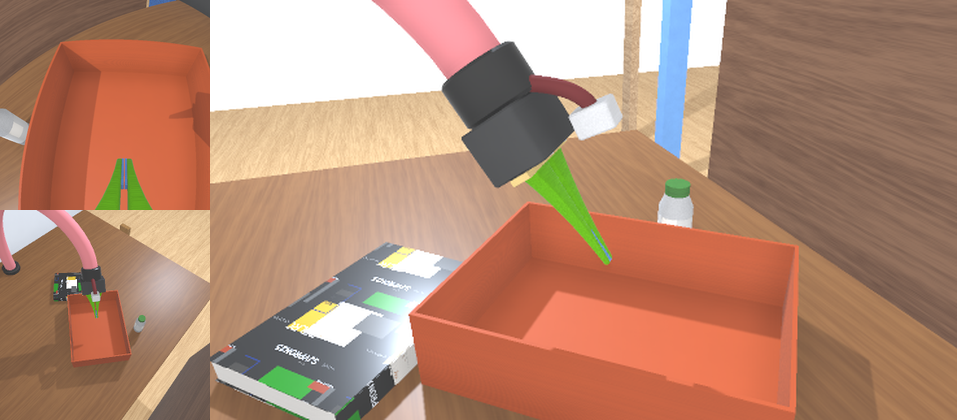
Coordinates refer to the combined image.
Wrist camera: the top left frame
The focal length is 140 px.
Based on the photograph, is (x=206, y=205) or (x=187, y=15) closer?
(x=206, y=205)

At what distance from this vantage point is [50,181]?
0.194 meters

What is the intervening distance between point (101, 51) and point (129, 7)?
0.536 m

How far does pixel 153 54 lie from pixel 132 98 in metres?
0.082

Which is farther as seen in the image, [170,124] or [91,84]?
[91,84]

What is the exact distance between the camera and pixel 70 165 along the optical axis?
0.205m

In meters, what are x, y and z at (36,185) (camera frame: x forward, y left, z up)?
(0.155, 0.095, -0.106)

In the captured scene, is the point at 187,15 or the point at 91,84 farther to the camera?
the point at 187,15

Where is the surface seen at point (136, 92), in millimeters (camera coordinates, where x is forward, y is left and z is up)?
(245, -54, 21)

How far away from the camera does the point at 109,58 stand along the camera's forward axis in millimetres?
239

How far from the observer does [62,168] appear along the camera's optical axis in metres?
0.204

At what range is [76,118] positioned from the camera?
0.782ft

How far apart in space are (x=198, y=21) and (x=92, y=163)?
496mm

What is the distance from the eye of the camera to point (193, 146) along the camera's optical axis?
190 mm

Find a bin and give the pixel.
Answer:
(127, 119)

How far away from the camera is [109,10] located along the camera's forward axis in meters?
0.543

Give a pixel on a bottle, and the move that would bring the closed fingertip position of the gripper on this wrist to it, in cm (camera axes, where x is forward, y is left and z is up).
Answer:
(5, 123), offset (5.7, 16.1, 2.1)

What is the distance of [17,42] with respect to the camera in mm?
426

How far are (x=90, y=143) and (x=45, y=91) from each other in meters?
0.103
